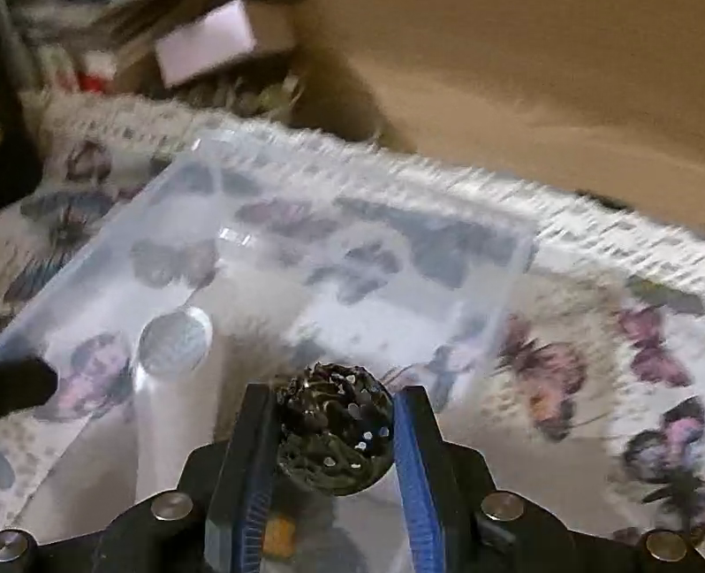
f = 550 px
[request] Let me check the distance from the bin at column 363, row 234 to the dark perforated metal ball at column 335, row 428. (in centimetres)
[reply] 19.2 cm
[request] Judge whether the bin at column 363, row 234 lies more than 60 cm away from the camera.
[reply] No
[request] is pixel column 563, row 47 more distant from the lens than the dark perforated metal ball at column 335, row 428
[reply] Yes
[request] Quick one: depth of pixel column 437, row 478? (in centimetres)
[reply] 8.9 cm.
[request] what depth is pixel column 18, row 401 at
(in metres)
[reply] Pixel column 18, row 401 sits about 0.159 m away.
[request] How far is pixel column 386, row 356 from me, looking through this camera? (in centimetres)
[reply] Its depth is about 25.8 cm.
